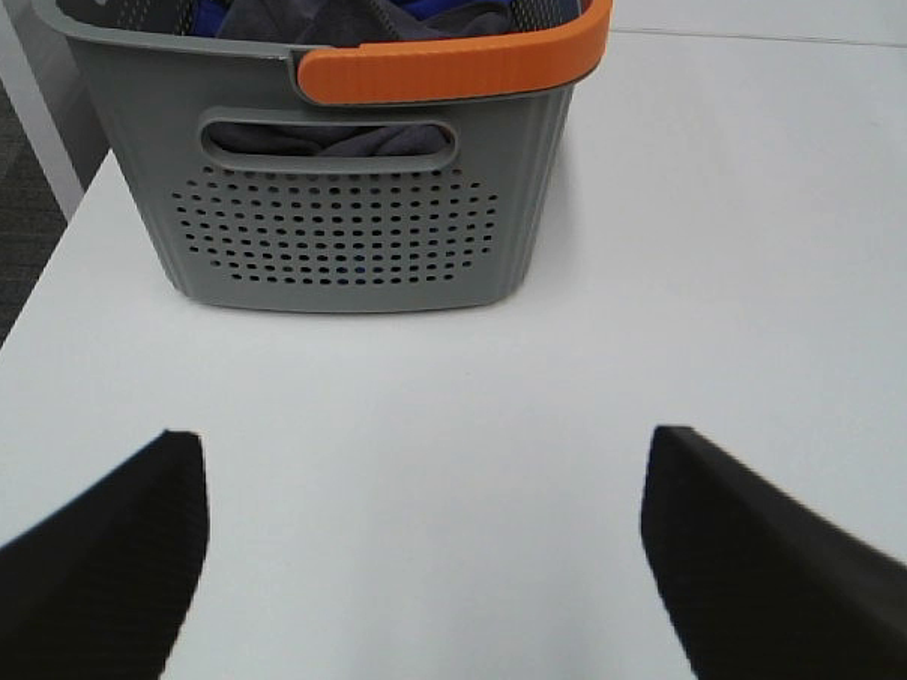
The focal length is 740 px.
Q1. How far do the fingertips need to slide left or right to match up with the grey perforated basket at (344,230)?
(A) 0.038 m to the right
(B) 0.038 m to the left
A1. B

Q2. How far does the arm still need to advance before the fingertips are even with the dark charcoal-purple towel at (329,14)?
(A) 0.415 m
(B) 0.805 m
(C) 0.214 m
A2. A

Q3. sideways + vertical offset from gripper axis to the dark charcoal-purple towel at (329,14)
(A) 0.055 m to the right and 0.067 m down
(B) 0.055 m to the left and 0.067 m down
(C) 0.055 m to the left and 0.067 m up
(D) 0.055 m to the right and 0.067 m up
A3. C

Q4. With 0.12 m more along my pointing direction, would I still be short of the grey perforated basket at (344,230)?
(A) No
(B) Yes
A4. B

